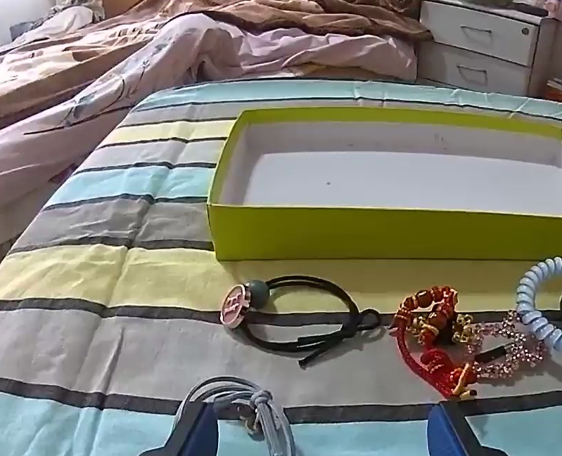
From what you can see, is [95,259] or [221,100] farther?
[221,100]

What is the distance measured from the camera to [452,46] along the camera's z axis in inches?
48.96

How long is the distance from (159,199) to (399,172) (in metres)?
0.170

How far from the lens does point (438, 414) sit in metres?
0.100

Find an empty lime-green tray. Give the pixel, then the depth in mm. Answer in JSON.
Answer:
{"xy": [401, 235], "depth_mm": 216}

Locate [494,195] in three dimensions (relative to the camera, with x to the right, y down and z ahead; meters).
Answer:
(0.149, -0.027, 0.280)

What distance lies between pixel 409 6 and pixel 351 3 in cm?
20.4

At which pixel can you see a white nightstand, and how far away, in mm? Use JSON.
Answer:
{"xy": [486, 41], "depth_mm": 1158}

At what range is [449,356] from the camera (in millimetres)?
170

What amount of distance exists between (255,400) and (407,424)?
6.0cm

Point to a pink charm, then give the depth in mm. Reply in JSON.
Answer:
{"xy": [235, 307], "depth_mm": 192}

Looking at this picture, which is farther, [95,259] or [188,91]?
[188,91]

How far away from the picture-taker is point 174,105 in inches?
18.15

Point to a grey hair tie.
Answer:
(250, 452)

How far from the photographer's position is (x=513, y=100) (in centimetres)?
46.0

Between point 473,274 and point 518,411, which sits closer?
point 518,411

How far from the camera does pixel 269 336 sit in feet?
0.622

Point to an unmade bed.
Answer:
[50,108]

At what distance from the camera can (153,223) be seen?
26.2 centimetres

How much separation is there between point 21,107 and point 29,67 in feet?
2.014

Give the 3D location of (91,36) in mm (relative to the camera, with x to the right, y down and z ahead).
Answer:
(-818, -842, 1603)

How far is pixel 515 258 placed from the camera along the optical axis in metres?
0.222
